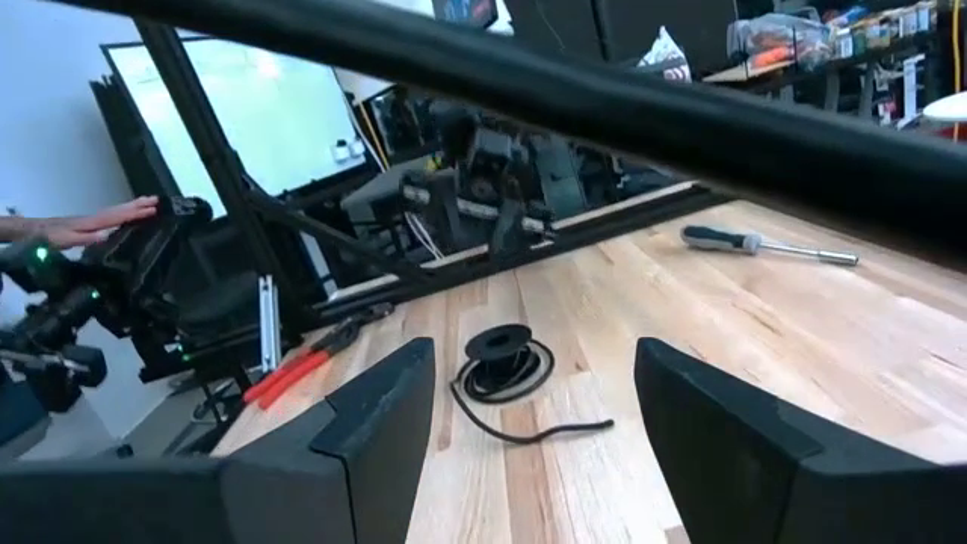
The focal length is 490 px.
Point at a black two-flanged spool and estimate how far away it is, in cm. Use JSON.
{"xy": [508, 369], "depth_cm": 45.3}
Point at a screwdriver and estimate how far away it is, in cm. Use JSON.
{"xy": [703, 239], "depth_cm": 59.5}
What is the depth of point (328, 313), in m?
0.791
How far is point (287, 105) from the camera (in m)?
2.840
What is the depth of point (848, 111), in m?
2.804
